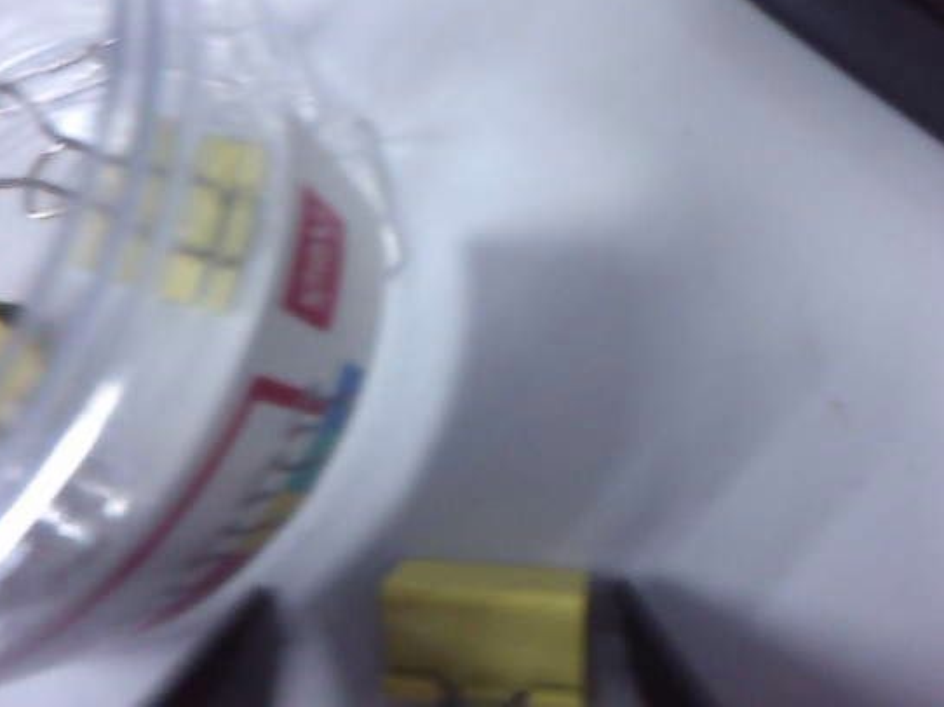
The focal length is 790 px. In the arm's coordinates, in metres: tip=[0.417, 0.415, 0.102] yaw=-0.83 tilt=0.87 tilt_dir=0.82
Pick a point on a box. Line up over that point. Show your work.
Box: pixel (148, 307)
Spot straight below the gripper: (457, 592)
Gap right in the picture ≈ -0.015 m
Gap up in the picture ≈ 0.022 m
Picture right, in the arm's axes = (cos(yaw), sin(yaw)) = (cos(-0.83), sin(-0.83)) = (0.675, -0.738)
Picture up, in the arm's axes = (-sin(yaw), cos(yaw)) = (0.738, 0.675)
Move = gap right × picture right + gap up × picture up = -0.015 × (0.675, -0.738) + 0.022 × (0.738, 0.675) = (0.006, 0.026) m
Target = tip + move = (0.417, 0.415) + (0.006, 0.026) = (0.423, 0.441) m
Distance to move = √(0.006² + 0.026²) = 0.027 m
Lined up before moving (within 0.02 m)? 0.027 ≥ 0.02, so no
